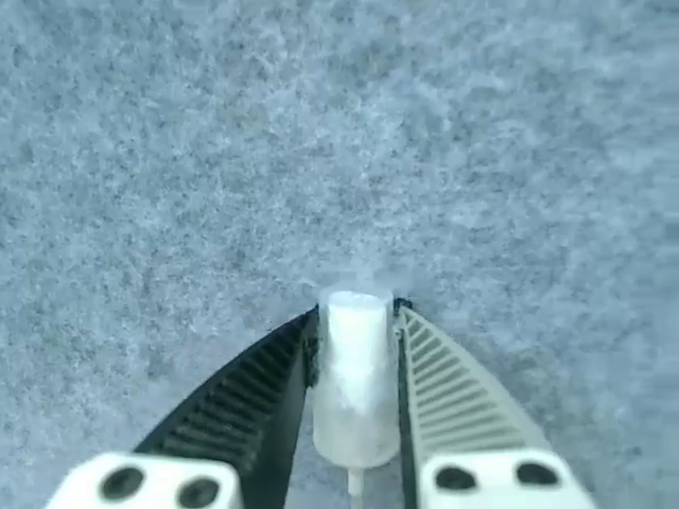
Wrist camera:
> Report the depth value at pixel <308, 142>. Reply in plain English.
From the viewpoint of this photo, pixel <308, 142> is 13.5cm away.
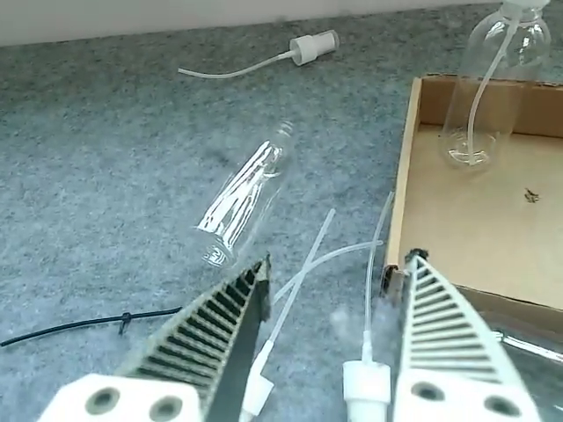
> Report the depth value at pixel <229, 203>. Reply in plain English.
From the viewpoint of this photo, pixel <229, 203> is 23.5cm away.
